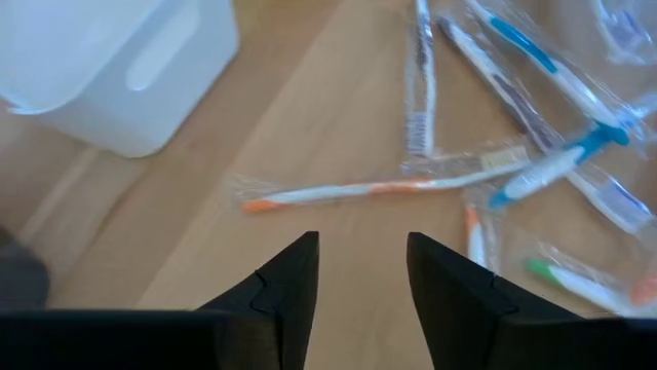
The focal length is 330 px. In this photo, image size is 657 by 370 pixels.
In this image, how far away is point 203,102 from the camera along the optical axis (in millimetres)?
232

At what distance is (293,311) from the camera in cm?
6.8

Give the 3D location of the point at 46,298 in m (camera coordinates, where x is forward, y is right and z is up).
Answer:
(0.199, -0.173, -0.067)

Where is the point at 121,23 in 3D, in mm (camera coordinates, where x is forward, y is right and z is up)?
(246, -157, 124)

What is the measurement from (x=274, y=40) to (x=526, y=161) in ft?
0.63

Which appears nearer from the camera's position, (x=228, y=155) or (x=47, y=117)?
(x=47, y=117)

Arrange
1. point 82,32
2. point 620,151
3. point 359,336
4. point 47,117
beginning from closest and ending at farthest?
point 47,117, point 359,336, point 620,151, point 82,32

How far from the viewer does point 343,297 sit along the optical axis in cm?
19.6

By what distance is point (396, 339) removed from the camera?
18.9cm

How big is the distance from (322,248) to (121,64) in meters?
0.14

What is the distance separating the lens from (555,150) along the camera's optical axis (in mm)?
208

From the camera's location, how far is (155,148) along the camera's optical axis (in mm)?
217

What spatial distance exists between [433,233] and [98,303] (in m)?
0.21

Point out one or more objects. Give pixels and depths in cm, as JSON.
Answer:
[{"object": "orange-and-white toothbrush", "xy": [349, 190], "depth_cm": 20.5}]

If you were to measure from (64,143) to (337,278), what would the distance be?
8.17 inches

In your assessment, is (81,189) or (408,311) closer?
(408,311)

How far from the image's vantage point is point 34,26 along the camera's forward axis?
0.24 meters

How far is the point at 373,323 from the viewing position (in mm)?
192
